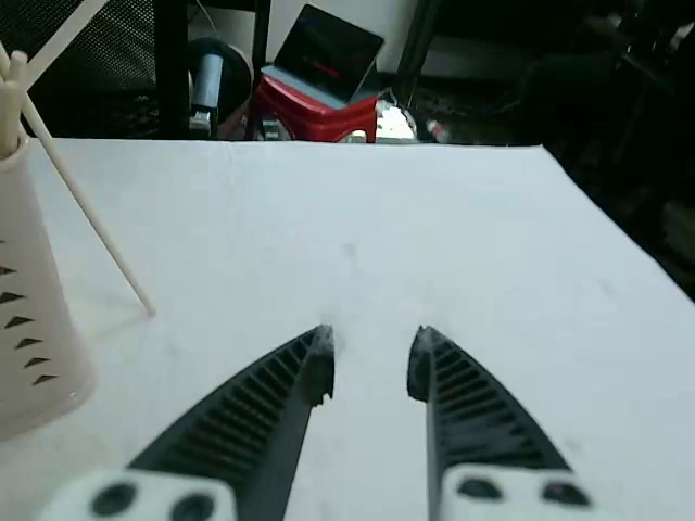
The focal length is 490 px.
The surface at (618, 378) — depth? ~34.6 centimetres.
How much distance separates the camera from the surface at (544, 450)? ~8.6 centimetres.
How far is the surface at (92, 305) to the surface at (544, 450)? ~30.2 centimetres.
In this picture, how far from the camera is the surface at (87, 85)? ~57.2 centimetres.
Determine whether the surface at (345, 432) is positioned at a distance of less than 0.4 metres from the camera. Yep.
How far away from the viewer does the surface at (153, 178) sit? ~41.0 centimetres.
